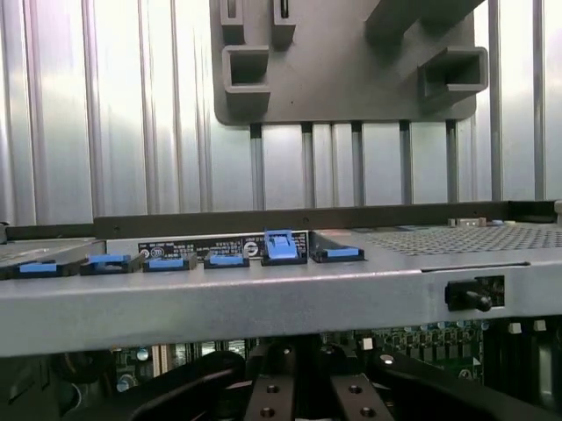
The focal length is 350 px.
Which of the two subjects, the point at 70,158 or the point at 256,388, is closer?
the point at 256,388

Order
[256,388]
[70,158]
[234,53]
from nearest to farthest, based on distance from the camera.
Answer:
[256,388] → [234,53] → [70,158]

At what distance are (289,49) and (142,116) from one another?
120 millimetres

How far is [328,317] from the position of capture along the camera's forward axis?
0.100 metres

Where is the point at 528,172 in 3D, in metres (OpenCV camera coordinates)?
(0.209, -0.036, 0.289)

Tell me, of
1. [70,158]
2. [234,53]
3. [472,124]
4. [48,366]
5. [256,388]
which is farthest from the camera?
[472,124]

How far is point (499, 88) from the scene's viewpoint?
285 millimetres

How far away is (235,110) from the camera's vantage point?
251 mm

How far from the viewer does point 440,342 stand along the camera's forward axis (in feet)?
0.858

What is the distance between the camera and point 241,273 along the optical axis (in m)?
0.108

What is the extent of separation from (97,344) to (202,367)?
29 millimetres

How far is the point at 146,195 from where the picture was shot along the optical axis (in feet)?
0.839

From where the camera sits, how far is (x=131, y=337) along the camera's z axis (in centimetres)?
9.4

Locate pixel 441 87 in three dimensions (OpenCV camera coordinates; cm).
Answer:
(12.4, -9.8, 26.3)

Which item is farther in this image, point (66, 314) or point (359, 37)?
point (359, 37)

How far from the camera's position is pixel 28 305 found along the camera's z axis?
0.299 ft

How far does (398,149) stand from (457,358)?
0.554 feet

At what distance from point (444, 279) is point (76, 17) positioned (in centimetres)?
29.4

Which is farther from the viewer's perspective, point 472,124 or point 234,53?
point 472,124

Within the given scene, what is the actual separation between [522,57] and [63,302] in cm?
36.1

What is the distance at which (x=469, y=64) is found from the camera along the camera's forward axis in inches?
9.51

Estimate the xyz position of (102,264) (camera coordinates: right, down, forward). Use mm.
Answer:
(-59, 17, 114)

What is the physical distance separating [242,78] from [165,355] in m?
0.198
